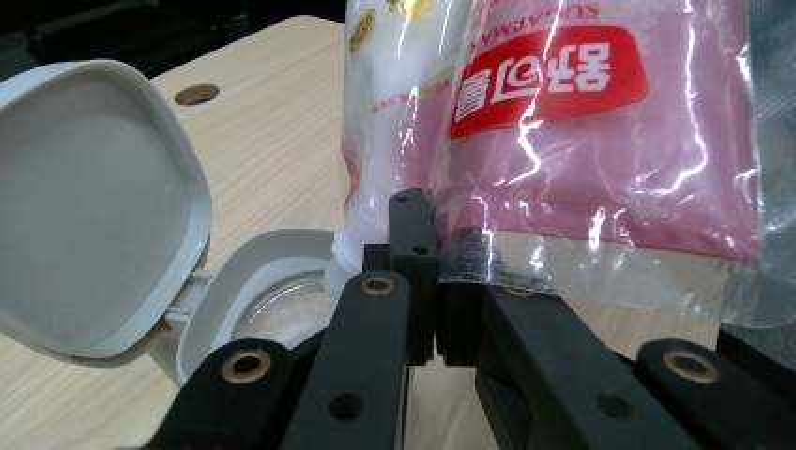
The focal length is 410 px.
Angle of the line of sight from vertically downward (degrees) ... 44°
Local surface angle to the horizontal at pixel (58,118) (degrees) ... 76°
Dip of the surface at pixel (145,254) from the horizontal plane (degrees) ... 82°
